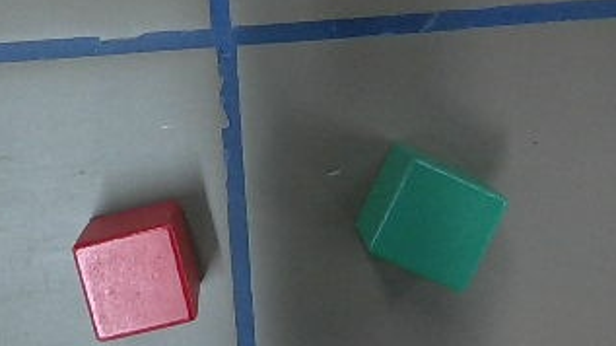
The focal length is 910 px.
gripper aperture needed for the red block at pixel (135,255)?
about 6 cm
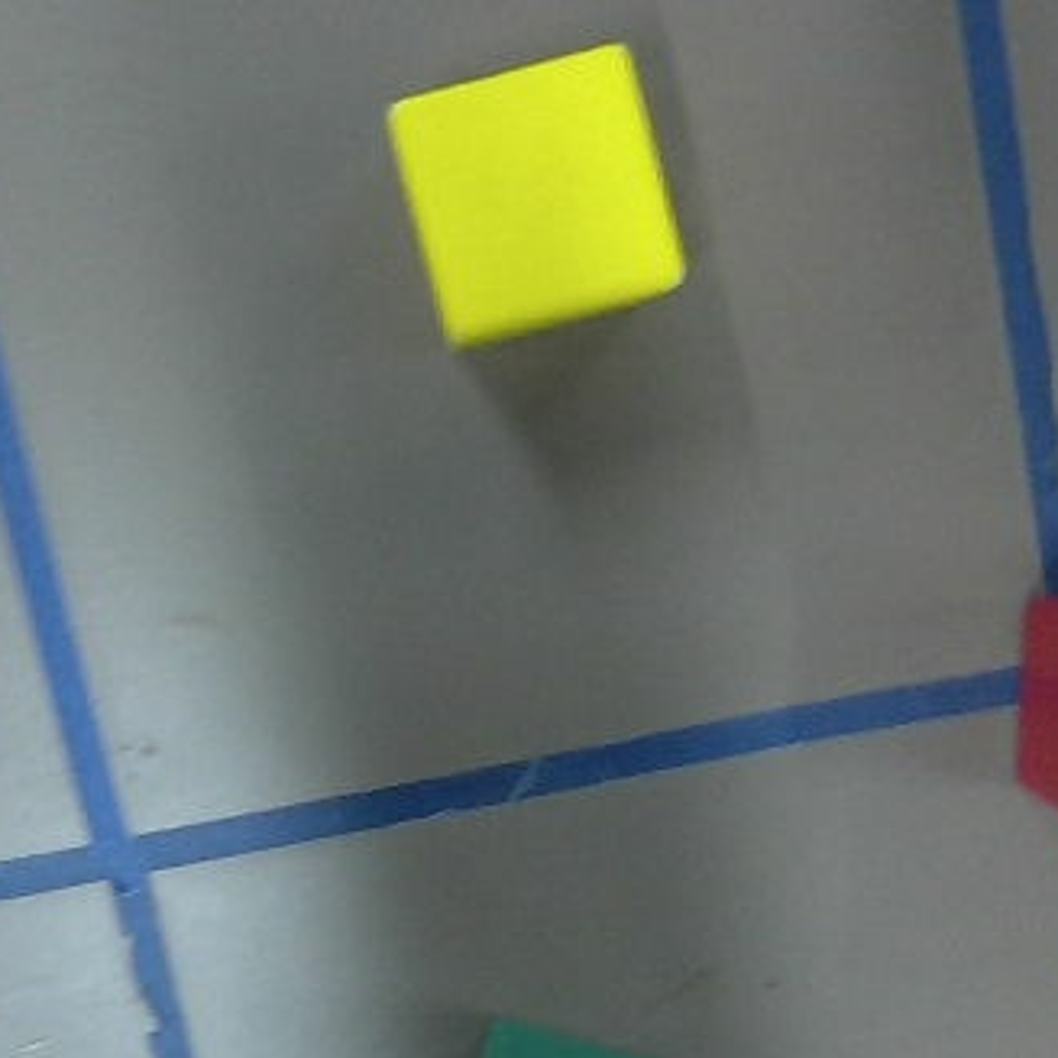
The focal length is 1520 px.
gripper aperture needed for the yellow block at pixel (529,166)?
about 5 cm
